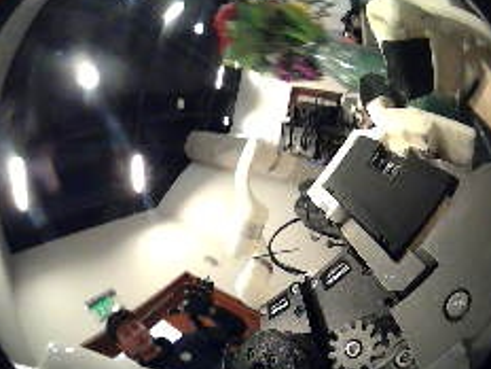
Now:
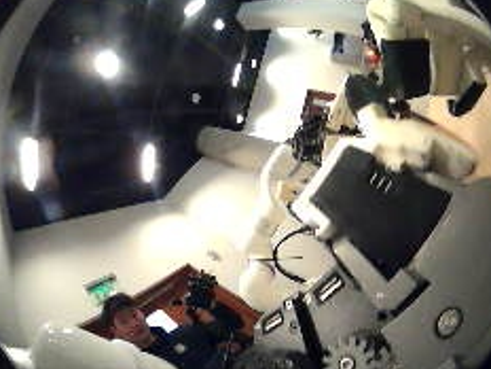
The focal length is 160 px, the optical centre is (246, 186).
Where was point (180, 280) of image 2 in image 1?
[179, 289]
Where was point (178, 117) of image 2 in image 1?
[164, 123]
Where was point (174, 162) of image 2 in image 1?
[163, 169]
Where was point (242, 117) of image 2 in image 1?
[228, 119]
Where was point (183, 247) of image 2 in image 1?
[179, 255]
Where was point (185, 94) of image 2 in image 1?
[169, 99]
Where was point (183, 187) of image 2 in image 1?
[174, 195]
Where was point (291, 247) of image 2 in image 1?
[284, 240]
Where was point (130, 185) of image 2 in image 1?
[121, 197]
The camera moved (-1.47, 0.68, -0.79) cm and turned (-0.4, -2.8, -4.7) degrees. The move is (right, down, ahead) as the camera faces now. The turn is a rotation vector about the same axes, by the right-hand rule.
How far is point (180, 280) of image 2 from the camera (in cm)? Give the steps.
Match in image 1: (179, 289)
Lens distortion: too large to triangulate
Depth: about 164.9 cm
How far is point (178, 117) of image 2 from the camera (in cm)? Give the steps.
Match in image 1: (164, 123)
Lens distortion: too large to triangulate
Depth: about 269.3 cm
